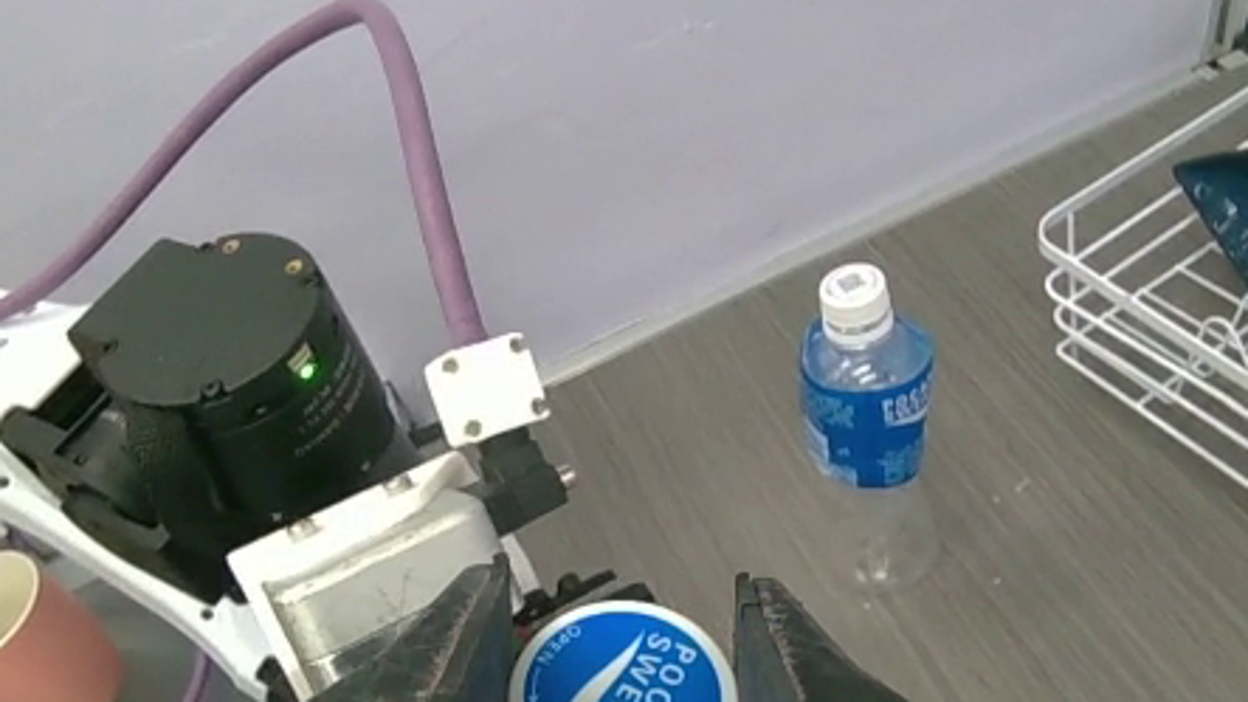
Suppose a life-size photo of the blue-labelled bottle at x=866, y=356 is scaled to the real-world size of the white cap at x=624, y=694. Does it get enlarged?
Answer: no
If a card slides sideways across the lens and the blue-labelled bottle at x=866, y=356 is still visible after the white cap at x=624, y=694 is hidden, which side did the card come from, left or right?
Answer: left
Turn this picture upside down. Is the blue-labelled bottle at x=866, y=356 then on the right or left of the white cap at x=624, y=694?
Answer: left
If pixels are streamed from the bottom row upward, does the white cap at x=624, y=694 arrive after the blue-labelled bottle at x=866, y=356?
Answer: no
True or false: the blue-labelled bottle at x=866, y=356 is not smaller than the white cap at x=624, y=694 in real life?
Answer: true
